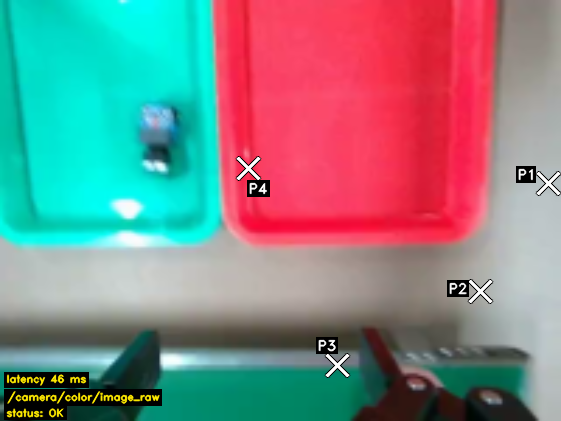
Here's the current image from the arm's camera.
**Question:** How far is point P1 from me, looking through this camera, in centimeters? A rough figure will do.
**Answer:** About 35cm.

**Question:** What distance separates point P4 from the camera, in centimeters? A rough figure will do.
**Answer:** About 37cm.

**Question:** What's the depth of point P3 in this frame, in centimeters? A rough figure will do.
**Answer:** About 32cm.

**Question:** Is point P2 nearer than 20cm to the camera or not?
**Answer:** No.

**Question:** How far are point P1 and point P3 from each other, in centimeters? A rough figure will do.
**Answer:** About 29cm.

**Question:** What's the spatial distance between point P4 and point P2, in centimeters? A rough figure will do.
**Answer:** About 29cm.

